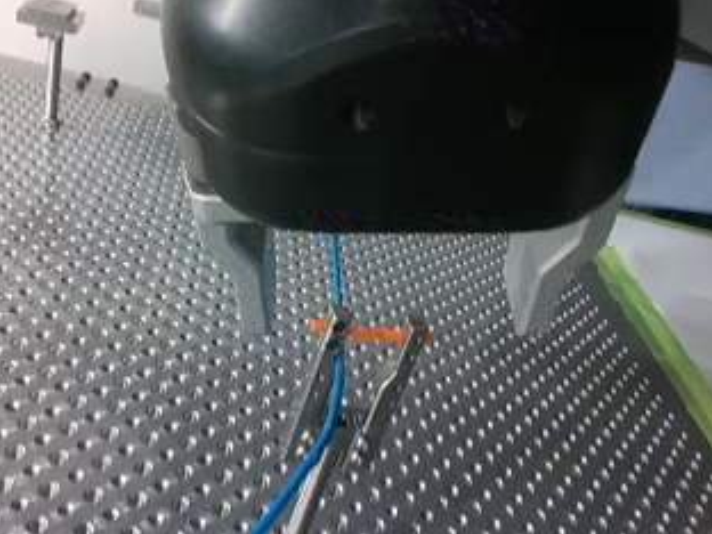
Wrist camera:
depth at the spot at <115, 233> (metres) = 0.52
the spot at <163, 295> depth estimate (metres) = 0.47
far object the clip located at <398, 377> vs the spot at <90, 160> = spot at <90, 160>
depth gap the spot at <678, 238> vs the spot at <617, 441> (metres) = 0.42
the spot at <42, 325> distance to camera (metres) = 0.41
the spot at <165, 359> camera depth (metres) = 0.41
real distance the spot at <42, 325> to the clip located at <398, 377> (metres) = 0.28
